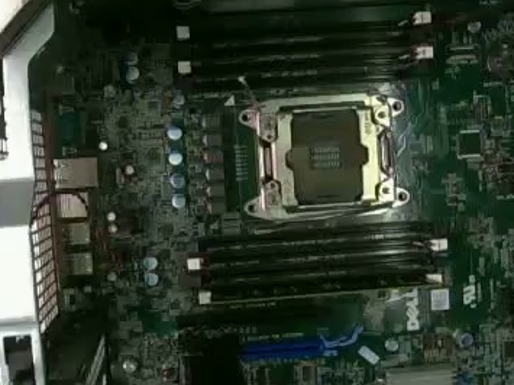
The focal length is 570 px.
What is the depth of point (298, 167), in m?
0.348
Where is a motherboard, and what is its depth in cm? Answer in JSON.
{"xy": [314, 188], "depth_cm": 34.9}
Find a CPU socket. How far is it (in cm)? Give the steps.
Position in the image: (325, 146)
Endpoints: (258, 161), (391, 152)
Apparent span = sqrt((391 - 258)^2 + (161 - 152)^2) = 133 px
Real span ≈ 8.2 cm
Distance = focal length * real span / apparent span = 570 * 8.2 / 133 = 35.1 cm
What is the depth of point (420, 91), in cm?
35.0
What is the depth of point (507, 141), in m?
0.353
